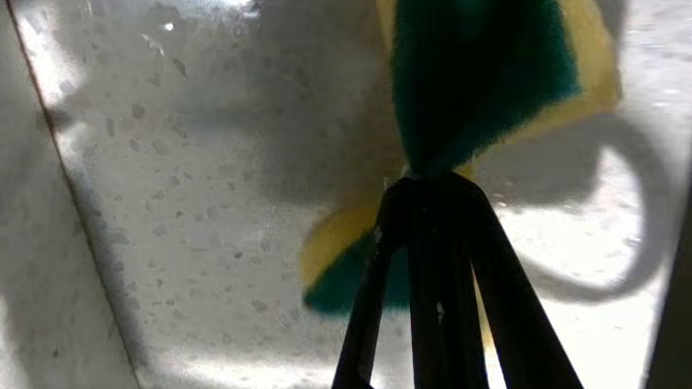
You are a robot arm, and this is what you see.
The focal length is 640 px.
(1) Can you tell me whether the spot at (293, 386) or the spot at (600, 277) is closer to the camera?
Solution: the spot at (600, 277)
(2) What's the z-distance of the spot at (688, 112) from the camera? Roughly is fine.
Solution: 14 cm
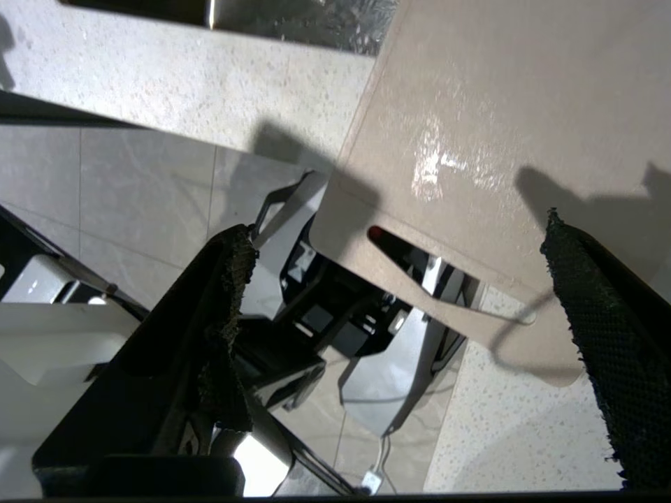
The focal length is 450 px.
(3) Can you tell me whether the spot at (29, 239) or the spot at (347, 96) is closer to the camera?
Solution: the spot at (347, 96)
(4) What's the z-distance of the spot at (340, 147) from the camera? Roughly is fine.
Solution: 38 cm
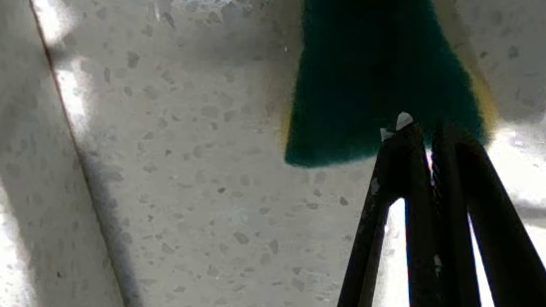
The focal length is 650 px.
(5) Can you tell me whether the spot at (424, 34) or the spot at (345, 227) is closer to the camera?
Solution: the spot at (424, 34)
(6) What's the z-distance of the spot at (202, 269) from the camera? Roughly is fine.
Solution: 20 cm
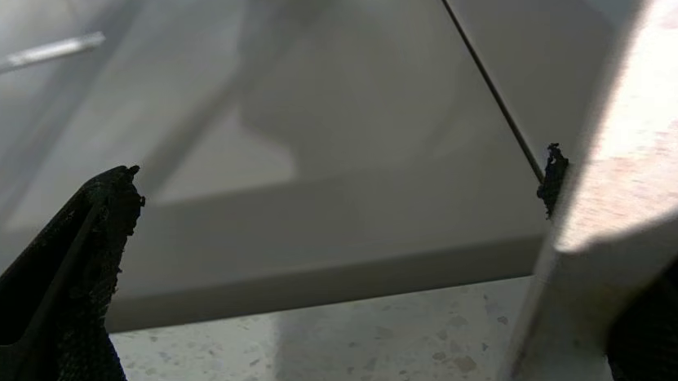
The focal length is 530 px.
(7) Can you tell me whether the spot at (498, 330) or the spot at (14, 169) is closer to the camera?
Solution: the spot at (498, 330)
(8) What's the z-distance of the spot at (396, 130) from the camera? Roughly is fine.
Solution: 27 cm
